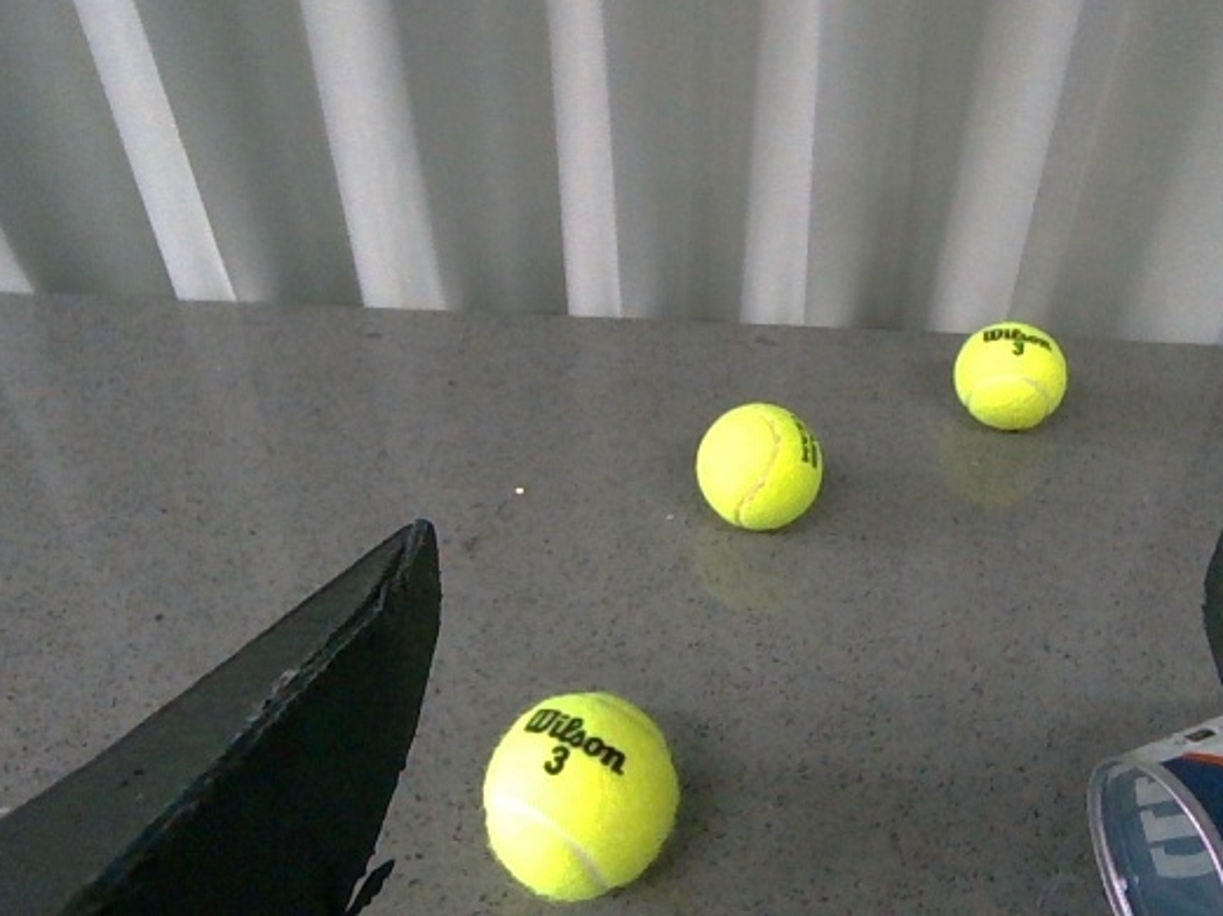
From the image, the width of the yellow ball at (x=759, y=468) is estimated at 0.065 m.
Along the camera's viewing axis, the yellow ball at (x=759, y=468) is 0.480 m out.
